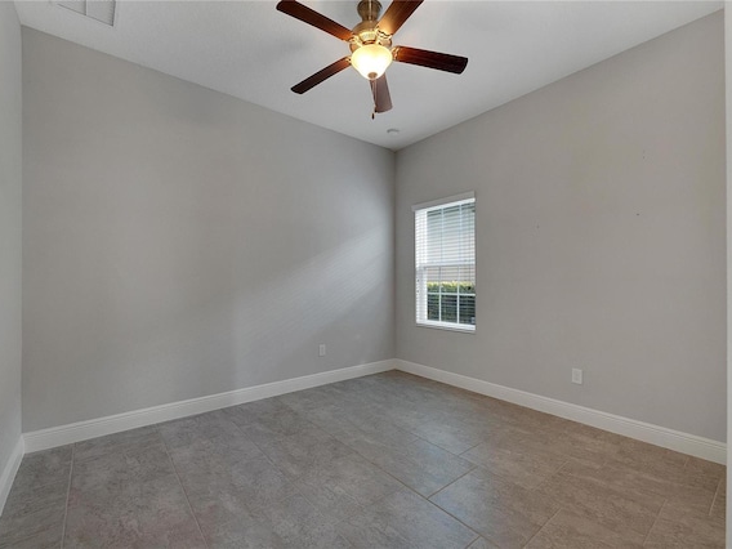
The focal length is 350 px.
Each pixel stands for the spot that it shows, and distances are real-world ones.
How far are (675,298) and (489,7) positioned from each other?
229 cm

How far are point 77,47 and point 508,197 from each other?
369 cm

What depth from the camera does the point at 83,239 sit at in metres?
2.68

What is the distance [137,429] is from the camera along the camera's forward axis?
2809 millimetres

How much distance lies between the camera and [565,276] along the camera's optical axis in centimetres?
297

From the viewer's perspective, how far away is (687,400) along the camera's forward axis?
2.32m

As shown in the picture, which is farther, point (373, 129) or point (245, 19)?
point (373, 129)

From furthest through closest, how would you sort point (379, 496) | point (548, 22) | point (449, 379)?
1. point (449, 379)
2. point (548, 22)
3. point (379, 496)

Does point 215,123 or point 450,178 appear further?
point 450,178

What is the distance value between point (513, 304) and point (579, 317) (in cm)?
59

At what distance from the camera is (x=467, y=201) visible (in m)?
3.83

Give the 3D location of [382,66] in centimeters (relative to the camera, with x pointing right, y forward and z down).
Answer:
(10, 211, -124)

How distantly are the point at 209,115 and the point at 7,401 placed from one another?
2.55 meters

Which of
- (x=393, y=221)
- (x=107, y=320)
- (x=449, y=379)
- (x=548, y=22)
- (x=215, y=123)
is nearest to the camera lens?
(x=548, y=22)

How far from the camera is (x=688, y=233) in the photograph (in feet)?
7.61

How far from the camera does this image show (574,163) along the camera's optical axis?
289 cm

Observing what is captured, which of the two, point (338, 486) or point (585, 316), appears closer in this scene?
point (338, 486)

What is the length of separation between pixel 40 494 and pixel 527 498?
265cm

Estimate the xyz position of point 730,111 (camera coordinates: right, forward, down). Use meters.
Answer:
(1.18, 1.11, -0.53)

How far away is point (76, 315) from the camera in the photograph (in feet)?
8.68

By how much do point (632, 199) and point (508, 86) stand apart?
1.41 m

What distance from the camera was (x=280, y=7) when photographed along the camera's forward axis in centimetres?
175

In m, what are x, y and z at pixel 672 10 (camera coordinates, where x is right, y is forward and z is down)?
(1.96, 2.22, -1.69)
